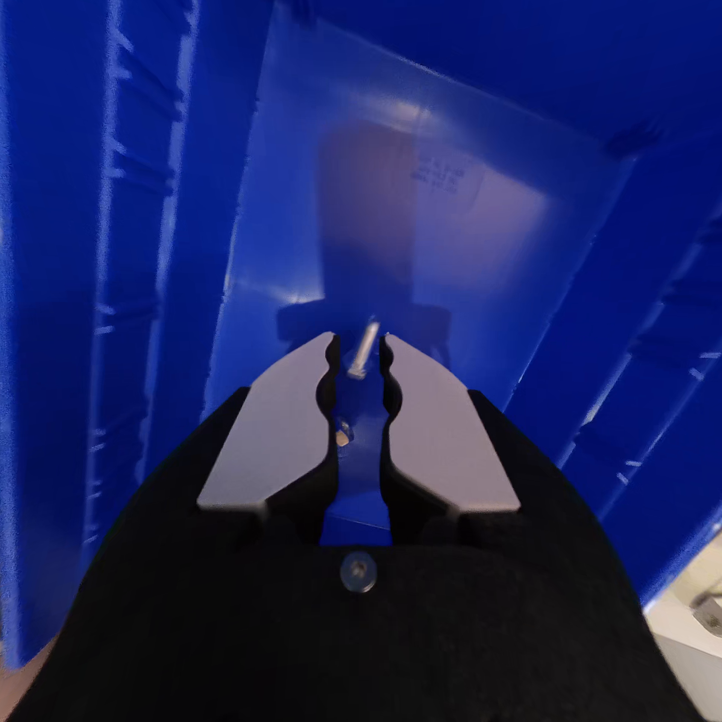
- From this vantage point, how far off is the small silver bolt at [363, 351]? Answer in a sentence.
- The small silver bolt at [363, 351] sits about 13.0 centimetres away.
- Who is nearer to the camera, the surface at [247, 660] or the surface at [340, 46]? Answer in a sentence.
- The nearer one is the surface at [247, 660].
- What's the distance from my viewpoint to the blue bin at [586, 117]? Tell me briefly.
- Roughly 13.7 centimetres.
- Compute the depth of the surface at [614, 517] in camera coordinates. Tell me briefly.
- Approximately 12.1 centimetres.
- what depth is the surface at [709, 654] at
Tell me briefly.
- 32.9 centimetres from the camera.
